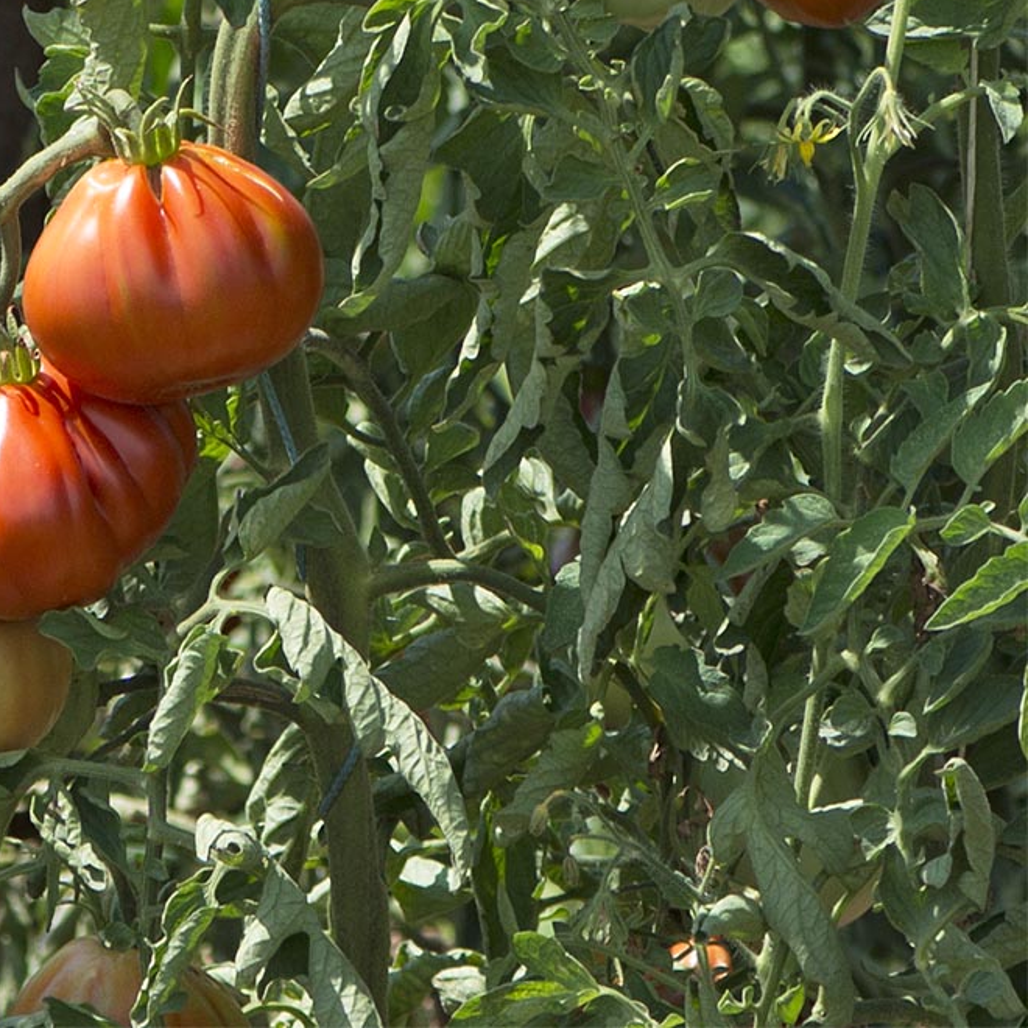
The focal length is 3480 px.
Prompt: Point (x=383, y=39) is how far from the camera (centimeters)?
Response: 105.8 cm.

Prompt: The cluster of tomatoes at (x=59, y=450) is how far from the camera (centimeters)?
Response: 106.1 cm.

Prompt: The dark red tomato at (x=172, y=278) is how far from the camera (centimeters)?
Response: 102.8 cm.

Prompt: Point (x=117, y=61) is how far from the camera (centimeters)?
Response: 107.2 cm.

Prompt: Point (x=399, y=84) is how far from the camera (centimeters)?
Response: 105.4 cm.

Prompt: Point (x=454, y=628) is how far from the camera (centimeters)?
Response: 117.7 cm.

